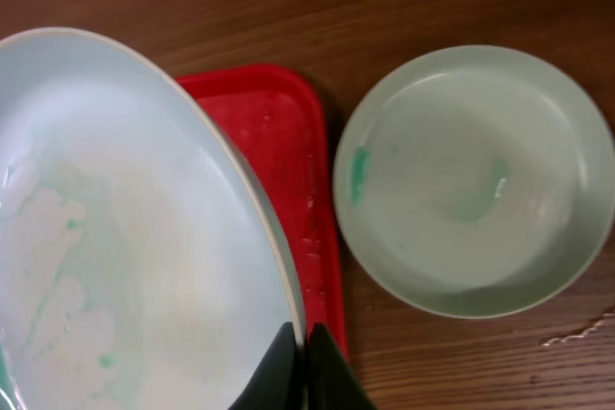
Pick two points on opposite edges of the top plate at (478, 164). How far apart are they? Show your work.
Physical size ≈ 19.1 cm
Edge pixels: (449, 49), (502, 313)
Apparent size = √((502 - 449)² + (313 - 49)²) = 269 px
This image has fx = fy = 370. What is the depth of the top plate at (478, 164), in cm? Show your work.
Distance = focal length · physical size / apparent size = 370 · 19.1 / 269 = 26.3 cm
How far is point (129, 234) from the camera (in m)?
0.115
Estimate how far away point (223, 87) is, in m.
0.295
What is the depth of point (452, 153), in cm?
27.5
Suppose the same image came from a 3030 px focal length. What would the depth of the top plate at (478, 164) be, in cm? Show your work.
Distance = focal length · physical size / apparent size = 3030 · 19.1 / 269 = 215.1 cm
